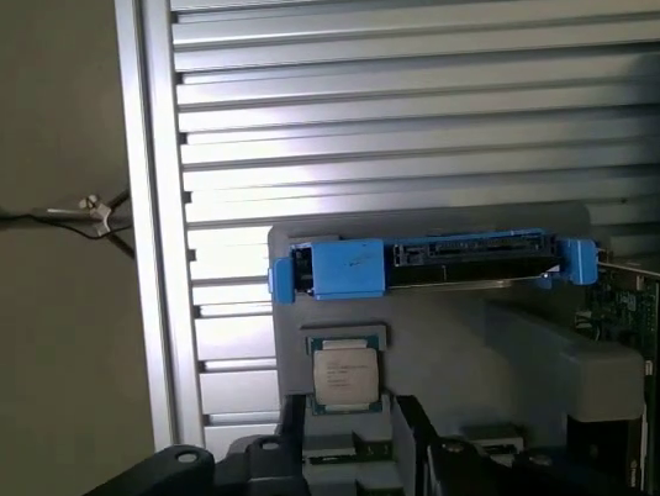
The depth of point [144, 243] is 32.2 cm.
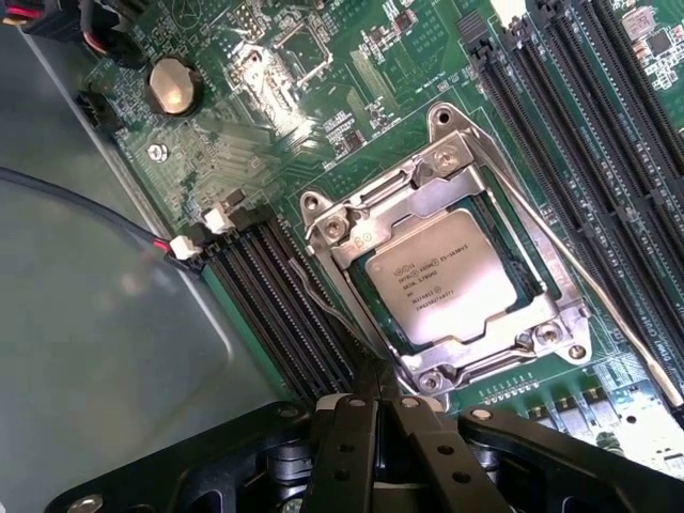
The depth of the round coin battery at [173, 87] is 16.1 cm.
